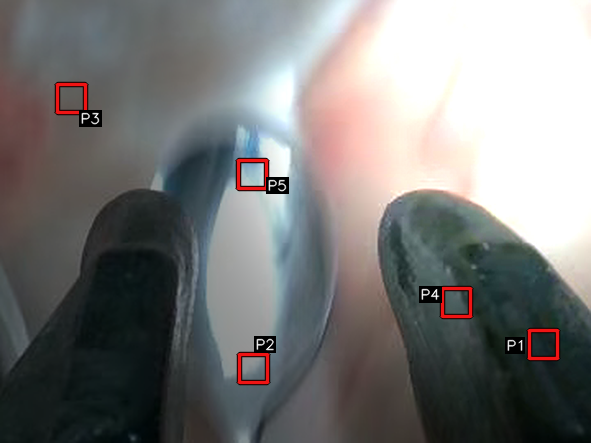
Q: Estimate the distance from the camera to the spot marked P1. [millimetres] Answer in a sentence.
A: Measured from the camera, the spot marked P1 is 65 millimetres away.
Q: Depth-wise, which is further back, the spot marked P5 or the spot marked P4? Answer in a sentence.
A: Between the spot marked P4 and the spot marked P5, the one that lies farther from the camera is the spot marked P5.
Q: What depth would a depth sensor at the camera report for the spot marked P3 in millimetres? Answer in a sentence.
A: From where the picture was taken, the spot marked P3 is about 175 millimetres away.
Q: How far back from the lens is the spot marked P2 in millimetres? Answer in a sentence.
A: From where the picture was taken, the spot marked P2 is about 123 millimetres away.
